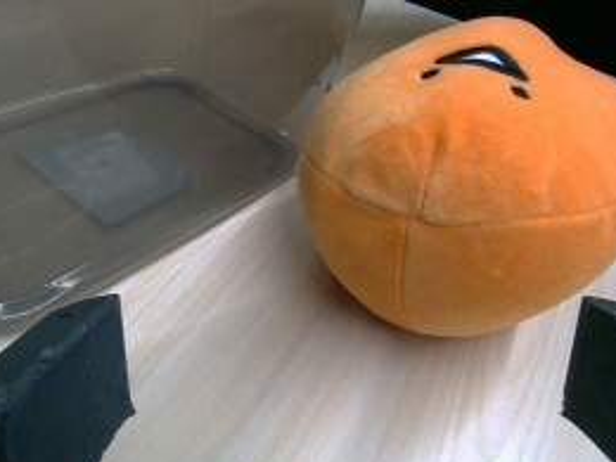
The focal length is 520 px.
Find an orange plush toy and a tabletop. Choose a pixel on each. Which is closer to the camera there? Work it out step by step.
Orange plush toy: pixel (479, 178), depth ≈ 13.9 cm
Tabletop: pixel (273, 437), depth ≈ 17.4 cm
Depths: 13.9 < 17.4
Closer to the camera: orange plush toy
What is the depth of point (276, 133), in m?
0.232
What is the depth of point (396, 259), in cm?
15.6
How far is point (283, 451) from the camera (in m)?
0.171
